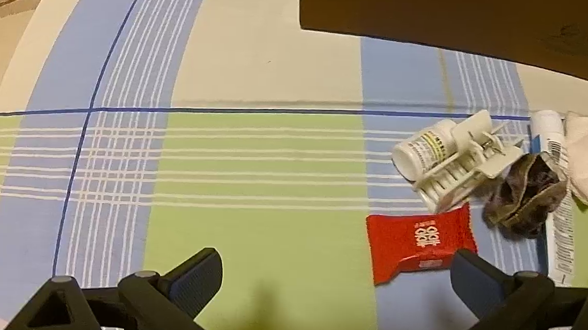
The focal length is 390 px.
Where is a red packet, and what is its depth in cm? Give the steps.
Location: (422, 241)
Opposite edges: (370, 250), (473, 237)
Apparent size = sqrt((473 - 370)^2 + (250 - 237)^2) = 104 px
Real size ≈ 6.4 cm
Depth = focal length * real size / apparent size = 390 * 6.4 / 104 = 24.0 cm
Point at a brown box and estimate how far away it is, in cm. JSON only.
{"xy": [574, 3], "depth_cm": 24.5}
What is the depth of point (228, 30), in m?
0.309
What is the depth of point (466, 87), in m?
0.307
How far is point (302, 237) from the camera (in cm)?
24.2
